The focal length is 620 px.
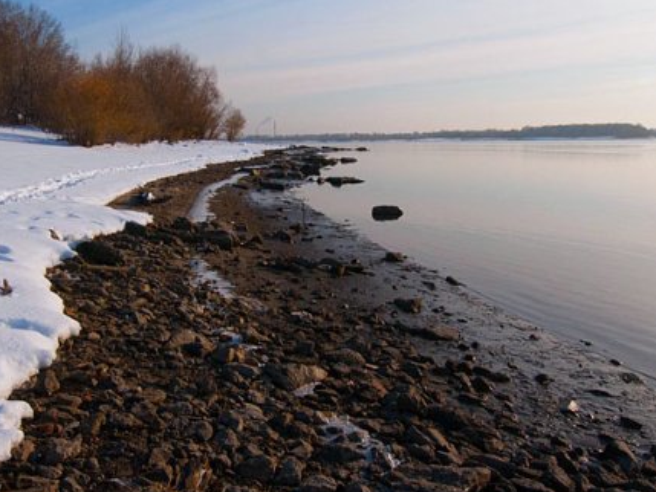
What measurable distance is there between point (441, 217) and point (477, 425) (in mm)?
16463

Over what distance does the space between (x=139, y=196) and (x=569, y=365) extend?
44.0 ft

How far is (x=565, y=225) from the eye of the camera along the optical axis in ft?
62.8

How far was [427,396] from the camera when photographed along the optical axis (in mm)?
5907

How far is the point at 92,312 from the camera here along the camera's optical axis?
6963mm

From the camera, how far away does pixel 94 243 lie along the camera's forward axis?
941cm

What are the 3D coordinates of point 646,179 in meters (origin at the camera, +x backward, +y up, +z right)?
(-36.13, 3.82, 17.67)

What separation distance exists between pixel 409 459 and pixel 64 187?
14.9 metres

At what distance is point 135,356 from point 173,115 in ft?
170

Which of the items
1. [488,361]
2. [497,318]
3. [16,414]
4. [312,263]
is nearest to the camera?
[16,414]

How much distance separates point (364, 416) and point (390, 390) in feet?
2.20

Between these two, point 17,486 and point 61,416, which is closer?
point 17,486

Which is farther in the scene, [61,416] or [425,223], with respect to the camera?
[425,223]

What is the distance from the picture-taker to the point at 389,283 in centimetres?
1121

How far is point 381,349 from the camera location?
742cm

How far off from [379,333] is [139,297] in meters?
3.12

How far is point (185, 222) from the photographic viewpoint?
46.9 feet

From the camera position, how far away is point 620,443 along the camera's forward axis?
214 inches

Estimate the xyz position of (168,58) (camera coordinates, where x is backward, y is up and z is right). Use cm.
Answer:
(-5765, 1790, -1536)

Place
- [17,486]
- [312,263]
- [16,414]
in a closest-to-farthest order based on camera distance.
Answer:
[17,486]
[16,414]
[312,263]

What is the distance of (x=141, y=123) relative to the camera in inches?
1600

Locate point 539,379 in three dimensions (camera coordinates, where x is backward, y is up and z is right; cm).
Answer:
(-702, -145, 227)

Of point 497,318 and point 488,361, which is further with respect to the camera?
point 497,318
